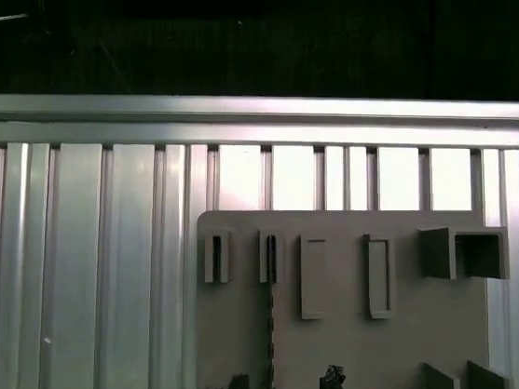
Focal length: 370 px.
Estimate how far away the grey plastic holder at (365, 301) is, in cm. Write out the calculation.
Real size: about 20.9 cm
Edges: (198, 329), (487, 324)
Size in pixels = sqrt((487 - 198)^2 + (329 - 324)^2) = 289 px
Depth = focal length * real size / size in pixels = 370 * 20.9 / 289 = 26.8 cm
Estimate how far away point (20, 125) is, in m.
0.272
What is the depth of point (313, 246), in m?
0.257
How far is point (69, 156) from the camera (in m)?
0.271
